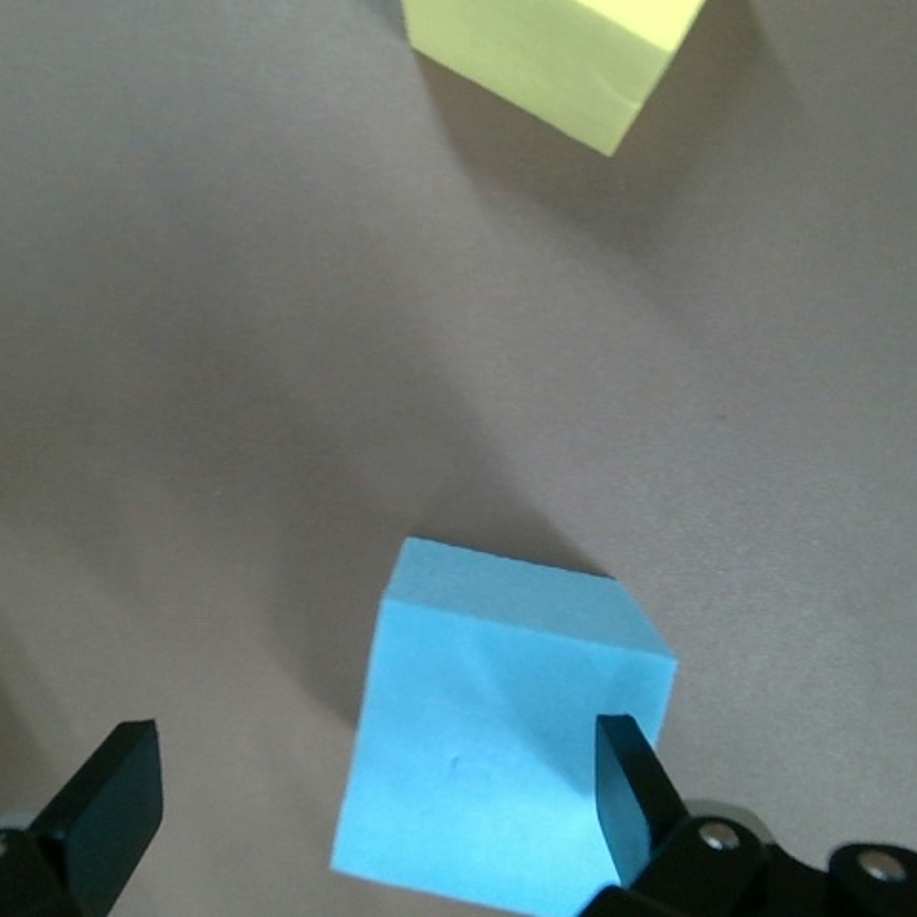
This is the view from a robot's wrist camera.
[request] Test item: indicate whether the blue block at pixel 493,746 is located left or right of the gripper.
[reply] Right, as far as I can tell.
